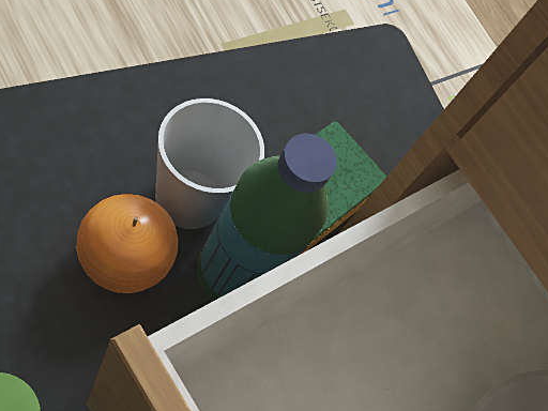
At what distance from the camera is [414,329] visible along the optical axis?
46.0cm

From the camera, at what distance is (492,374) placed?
0.461 meters

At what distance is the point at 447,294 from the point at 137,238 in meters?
0.195

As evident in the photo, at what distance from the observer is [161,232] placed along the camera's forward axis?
53.3 cm

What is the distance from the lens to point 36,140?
1.965 ft

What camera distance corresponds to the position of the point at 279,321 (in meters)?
0.440

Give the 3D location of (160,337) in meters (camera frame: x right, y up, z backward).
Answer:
(-0.045, -0.052, -0.330)

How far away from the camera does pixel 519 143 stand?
0.326m

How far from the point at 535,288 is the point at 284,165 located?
6.94 inches

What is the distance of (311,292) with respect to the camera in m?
0.430

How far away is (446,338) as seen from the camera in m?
0.463

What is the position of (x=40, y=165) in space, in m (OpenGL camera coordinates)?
(-0.164, 0.028, -0.591)

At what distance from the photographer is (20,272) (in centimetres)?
55.5

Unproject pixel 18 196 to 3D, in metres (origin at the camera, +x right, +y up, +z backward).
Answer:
(-0.175, 0.006, -0.577)
